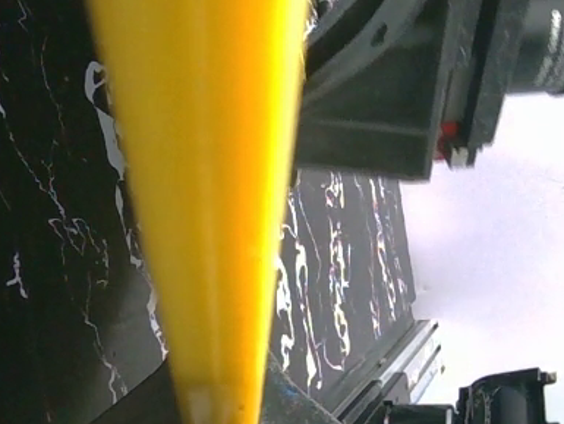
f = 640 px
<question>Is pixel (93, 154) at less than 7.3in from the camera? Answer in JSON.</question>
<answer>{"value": false}</answer>
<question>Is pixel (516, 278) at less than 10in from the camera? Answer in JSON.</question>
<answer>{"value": false}</answer>
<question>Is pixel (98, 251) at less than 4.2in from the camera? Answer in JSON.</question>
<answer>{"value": false}</answer>
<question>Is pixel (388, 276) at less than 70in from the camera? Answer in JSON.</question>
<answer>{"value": true}</answer>
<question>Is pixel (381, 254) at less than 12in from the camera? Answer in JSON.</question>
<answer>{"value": false}</answer>
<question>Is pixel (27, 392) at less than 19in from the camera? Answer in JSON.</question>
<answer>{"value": true}</answer>
